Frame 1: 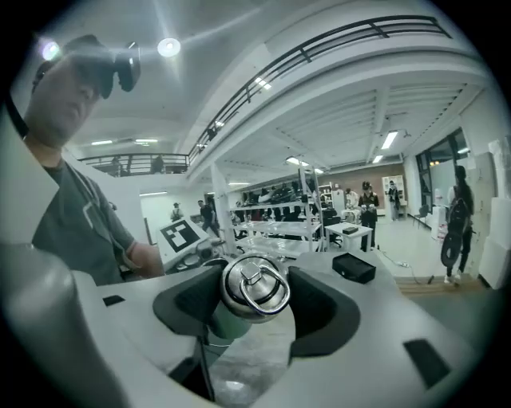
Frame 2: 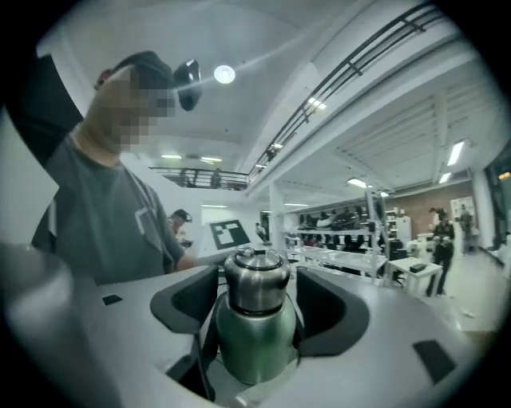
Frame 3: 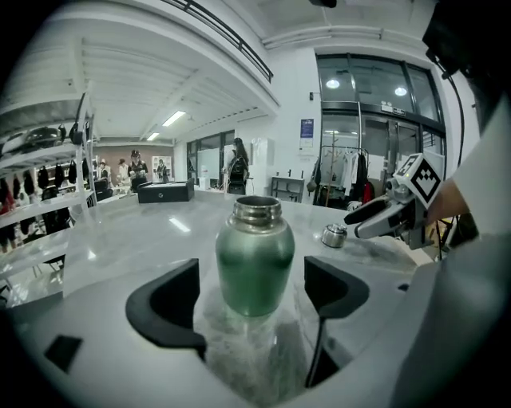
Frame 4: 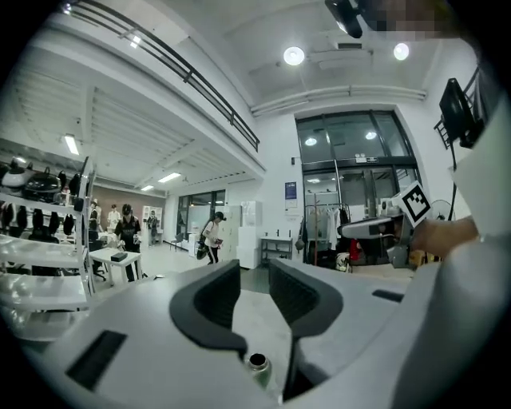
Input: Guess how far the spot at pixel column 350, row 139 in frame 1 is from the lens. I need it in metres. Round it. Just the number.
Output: 2.6
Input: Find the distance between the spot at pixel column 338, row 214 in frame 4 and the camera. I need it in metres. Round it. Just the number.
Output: 2.4
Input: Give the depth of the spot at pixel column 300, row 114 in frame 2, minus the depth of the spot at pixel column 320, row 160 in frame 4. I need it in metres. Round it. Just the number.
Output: -0.9
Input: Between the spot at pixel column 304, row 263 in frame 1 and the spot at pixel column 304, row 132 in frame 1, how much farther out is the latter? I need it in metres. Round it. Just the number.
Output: 1.5
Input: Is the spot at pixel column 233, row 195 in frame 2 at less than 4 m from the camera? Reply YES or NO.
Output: NO
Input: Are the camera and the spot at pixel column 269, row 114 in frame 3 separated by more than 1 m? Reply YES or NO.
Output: YES
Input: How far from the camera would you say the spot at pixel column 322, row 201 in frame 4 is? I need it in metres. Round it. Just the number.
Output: 3.1
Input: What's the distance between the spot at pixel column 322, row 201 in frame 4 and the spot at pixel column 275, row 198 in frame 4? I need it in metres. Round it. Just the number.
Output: 1.3
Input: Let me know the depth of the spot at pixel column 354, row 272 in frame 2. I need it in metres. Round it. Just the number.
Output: 1.8
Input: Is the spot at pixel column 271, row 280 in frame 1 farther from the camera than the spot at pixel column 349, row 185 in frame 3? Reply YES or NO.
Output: NO
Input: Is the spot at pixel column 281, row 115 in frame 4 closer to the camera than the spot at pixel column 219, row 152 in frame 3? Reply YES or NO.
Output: YES
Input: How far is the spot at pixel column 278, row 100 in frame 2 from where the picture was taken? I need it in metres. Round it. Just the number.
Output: 3.1
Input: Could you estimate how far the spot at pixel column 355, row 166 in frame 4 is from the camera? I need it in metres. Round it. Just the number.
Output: 2.8
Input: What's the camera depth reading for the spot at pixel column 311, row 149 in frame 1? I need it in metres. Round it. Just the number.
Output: 3.5
